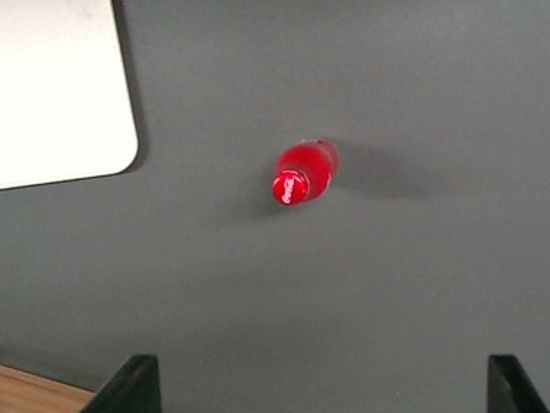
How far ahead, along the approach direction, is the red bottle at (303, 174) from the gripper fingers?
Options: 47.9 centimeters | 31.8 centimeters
31.8 centimeters
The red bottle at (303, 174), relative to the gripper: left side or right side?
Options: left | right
left
